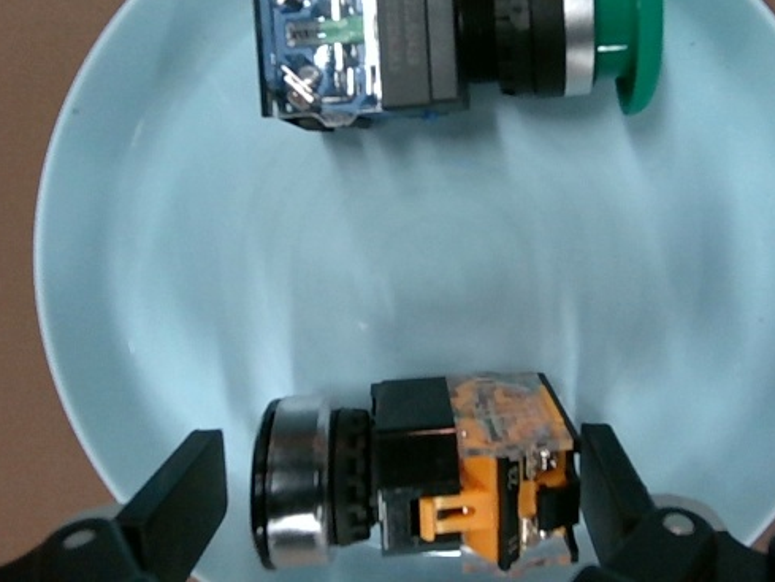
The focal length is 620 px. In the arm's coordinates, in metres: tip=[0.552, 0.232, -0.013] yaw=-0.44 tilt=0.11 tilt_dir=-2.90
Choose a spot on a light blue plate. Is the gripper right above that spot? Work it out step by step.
Light blue plate: pixel (170, 265)
Spot straight below the gripper: (405, 440)
Error right in the picture ≈ -0.059 m
Error up in the picture ≈ 0.050 m
Picture right, in the arm's axes = (cos(yaw), sin(yaw)) = (cos(-0.44), sin(-0.44)) = (0.905, -0.426)
Picture up, in the arm's axes = (-sin(yaw), cos(yaw)) = (0.426, 0.905)
Move = error right × picture right + error up × picture up = -0.059 × (0.905, -0.426) + 0.050 × (0.426, 0.905) = (-0.032, 0.070) m
Target = tip + move = (0.552, 0.232) + (-0.032, 0.070) = (0.520, 0.302) m
Distance to move = √((-0.032)² + 0.070²) = 0.077 m
Lined up (within 0.02 m)? 0.077 ≥ 0.02, so no
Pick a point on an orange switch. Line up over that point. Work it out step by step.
Orange switch: pixel (455, 471)
Spot straight below the gripper: (405, 440)
Error right in the picture ≈ 0.016 m
Error up in the picture ≈ 0.013 m (measured in the arm's xy plane; from this camera angle, the point appears below the landing spot)
Picture right, in the arm's axes = (cos(yaw), sin(yaw)) = (cos(-0.44), sin(-0.44)) = (0.905, -0.426)
Picture up, in the arm's axes = (-sin(yaw), cos(yaw)) = (0.426, 0.905)
Move = error right × picture right + error up × picture up = 0.016 × (0.905, -0.426) + 0.013 × (0.426, 0.905) = (0.020, 0.005) m
Target = tip + move = (0.552, 0.232) + (0.020, 0.005) = (0.572, 0.237) m
Distance to move = √(0.020² + 0.005²) = 0.021 m
Lined up before moving (within 0.02 m)? 0.021 ≥ 0.02, so no
